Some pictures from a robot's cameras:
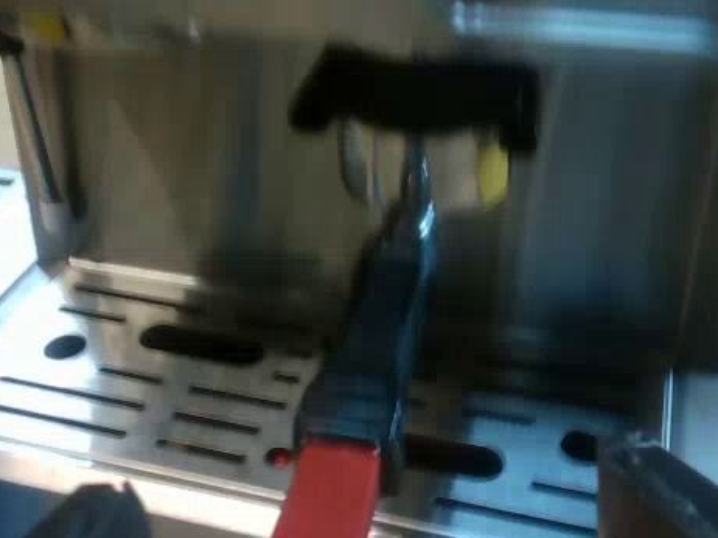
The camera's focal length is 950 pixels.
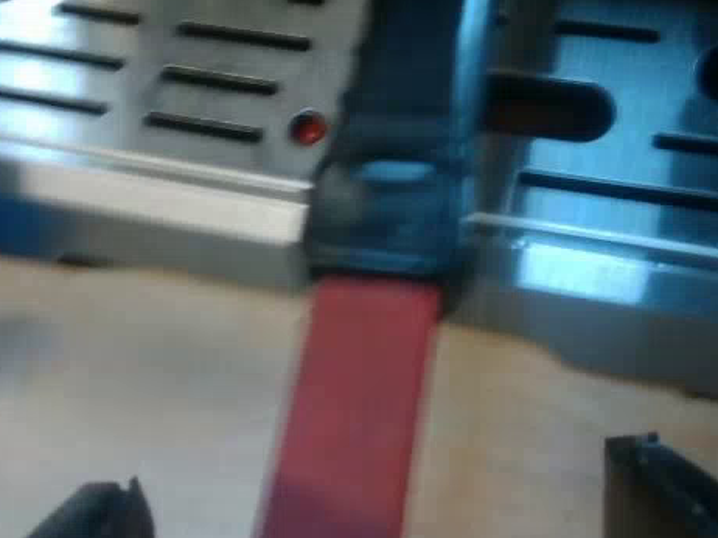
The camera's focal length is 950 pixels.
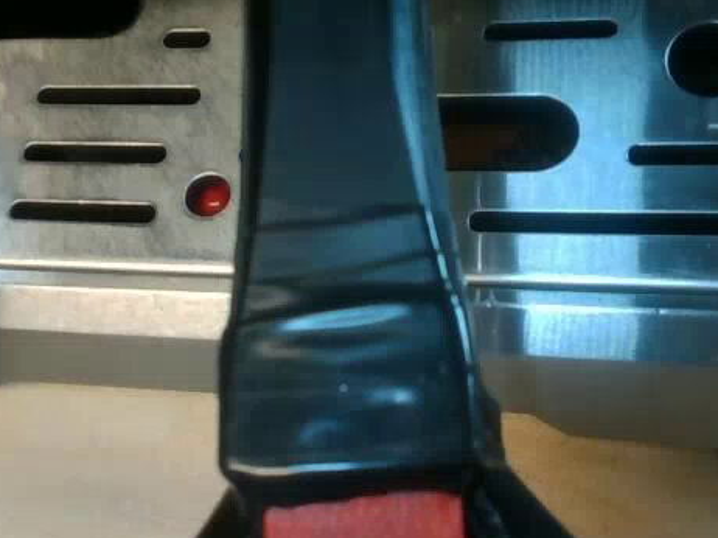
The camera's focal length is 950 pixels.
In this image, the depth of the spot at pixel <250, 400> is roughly 9.0 cm.
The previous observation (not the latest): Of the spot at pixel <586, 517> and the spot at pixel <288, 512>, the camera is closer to the spot at pixel <288, 512>.
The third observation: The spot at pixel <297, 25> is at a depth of 10.2 cm.
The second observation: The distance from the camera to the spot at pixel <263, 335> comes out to 31.0 cm.
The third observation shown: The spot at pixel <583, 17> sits 21.9 cm from the camera.
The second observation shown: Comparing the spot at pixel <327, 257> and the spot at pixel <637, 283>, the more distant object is the spot at pixel <637, 283>.
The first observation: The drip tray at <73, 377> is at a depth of 39.3 cm.
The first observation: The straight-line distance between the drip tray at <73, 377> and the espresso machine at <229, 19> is 20.6 cm.
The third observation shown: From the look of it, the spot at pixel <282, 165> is 9.8 cm from the camera.
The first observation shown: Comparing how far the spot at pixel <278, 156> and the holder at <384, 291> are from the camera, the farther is the spot at pixel <278, 156>.
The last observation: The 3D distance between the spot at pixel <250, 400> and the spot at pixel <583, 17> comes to 15.8 cm.
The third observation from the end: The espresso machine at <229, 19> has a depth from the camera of 23.9 cm.
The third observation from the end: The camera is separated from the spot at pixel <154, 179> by 41.7 cm.
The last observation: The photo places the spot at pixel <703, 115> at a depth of 20.4 cm.
